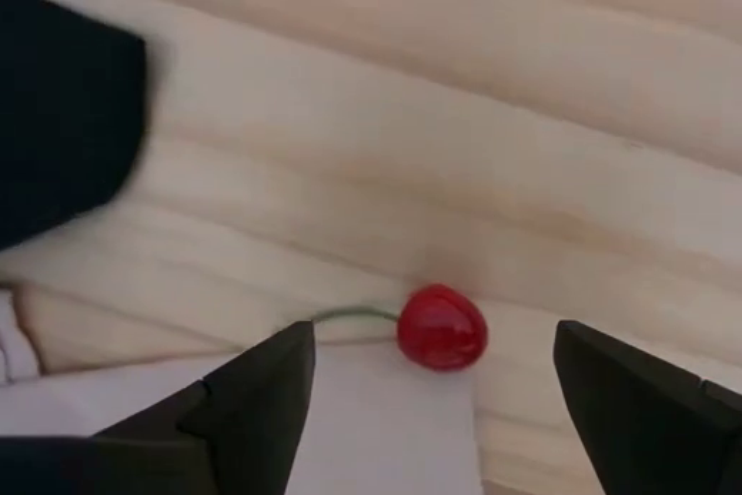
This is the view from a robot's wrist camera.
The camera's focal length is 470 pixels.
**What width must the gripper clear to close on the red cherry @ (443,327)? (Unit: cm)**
around 2.6 cm

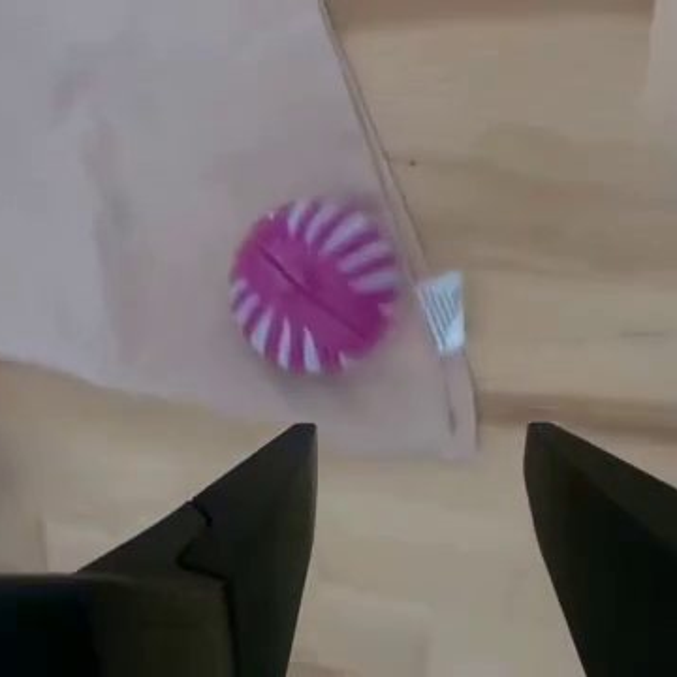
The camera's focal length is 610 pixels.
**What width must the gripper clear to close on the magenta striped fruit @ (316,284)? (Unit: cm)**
around 5.4 cm

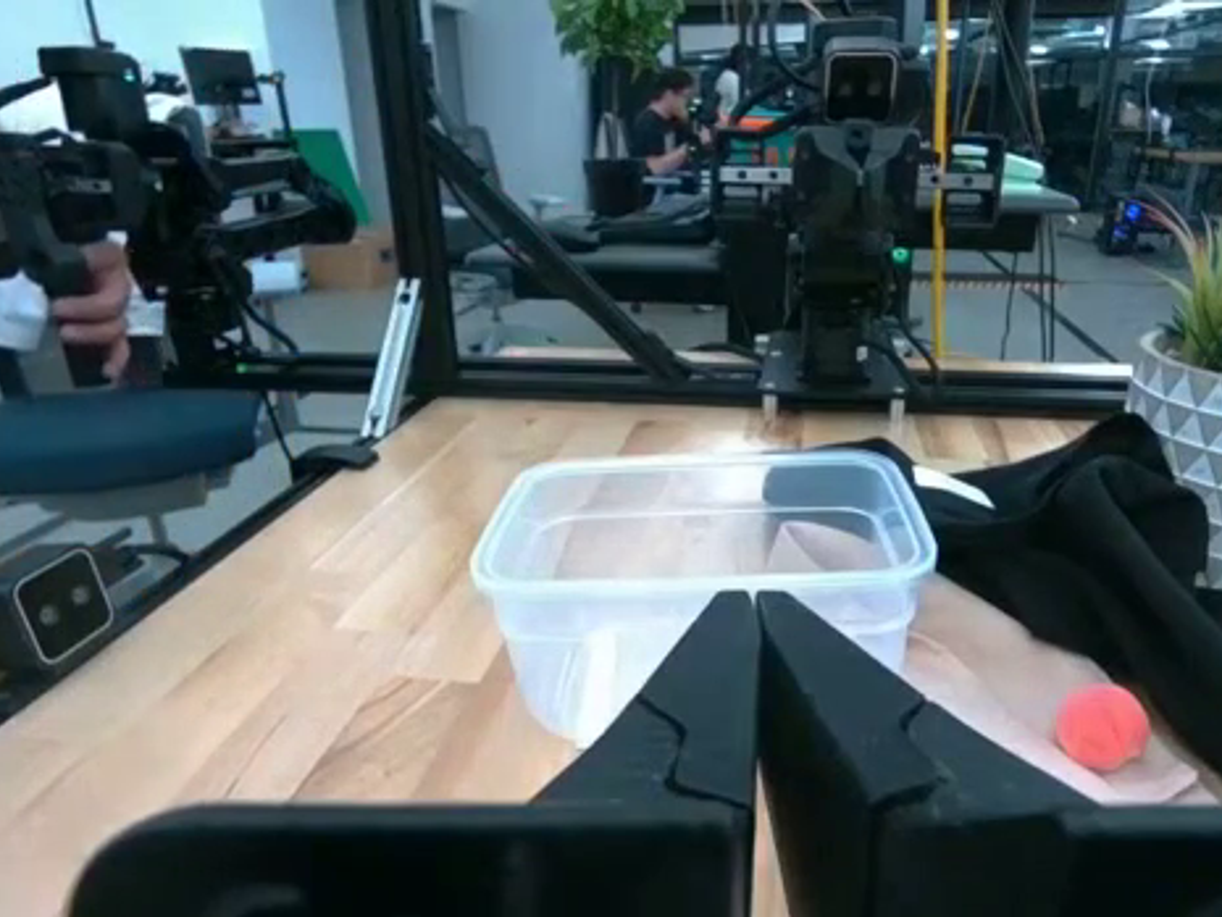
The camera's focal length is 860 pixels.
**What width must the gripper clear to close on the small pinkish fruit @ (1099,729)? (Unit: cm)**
around 3.4 cm

